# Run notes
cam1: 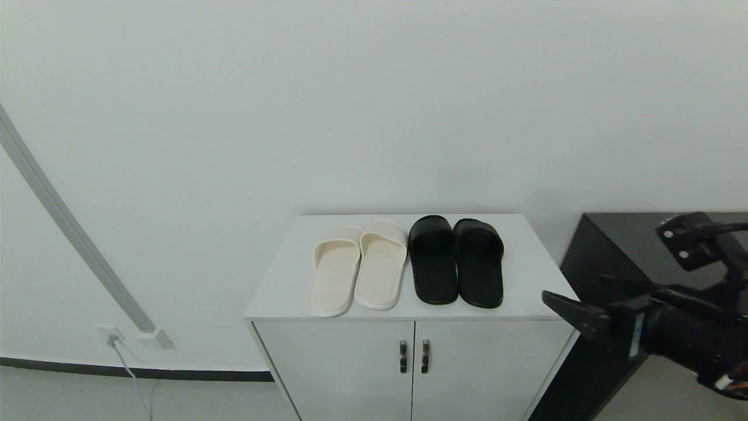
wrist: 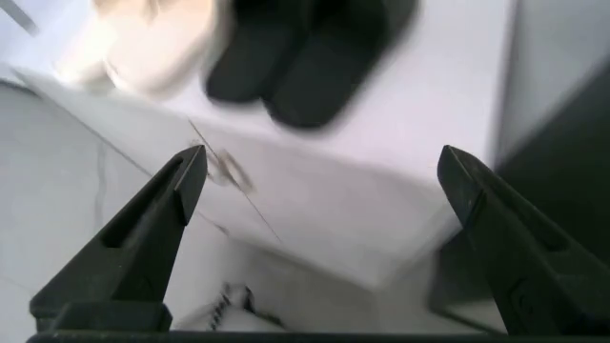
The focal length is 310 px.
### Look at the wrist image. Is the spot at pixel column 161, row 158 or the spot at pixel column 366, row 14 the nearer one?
the spot at pixel column 366, row 14

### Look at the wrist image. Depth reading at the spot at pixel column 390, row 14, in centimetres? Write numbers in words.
thirty-four centimetres

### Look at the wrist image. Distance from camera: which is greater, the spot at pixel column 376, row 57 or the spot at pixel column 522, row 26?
the spot at pixel column 522, row 26

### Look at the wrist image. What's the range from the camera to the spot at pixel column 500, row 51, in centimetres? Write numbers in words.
thirty-five centimetres

